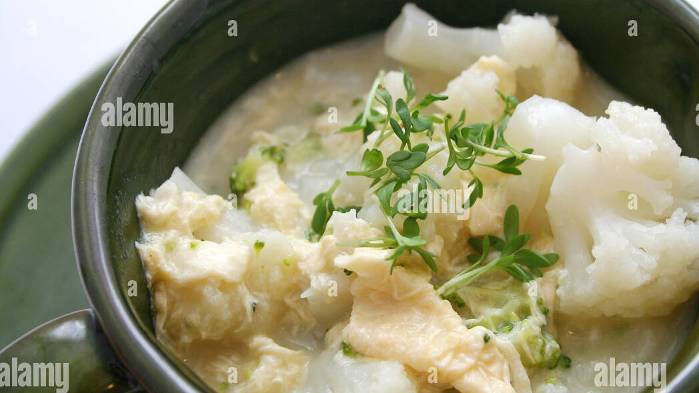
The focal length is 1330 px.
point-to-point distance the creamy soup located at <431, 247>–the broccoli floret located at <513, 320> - 1.8 centimetres
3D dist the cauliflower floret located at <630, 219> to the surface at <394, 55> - 5.9 centimetres
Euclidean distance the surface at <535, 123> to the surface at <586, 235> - 2.0 centimetres
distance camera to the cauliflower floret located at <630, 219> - 21.4 centimetres
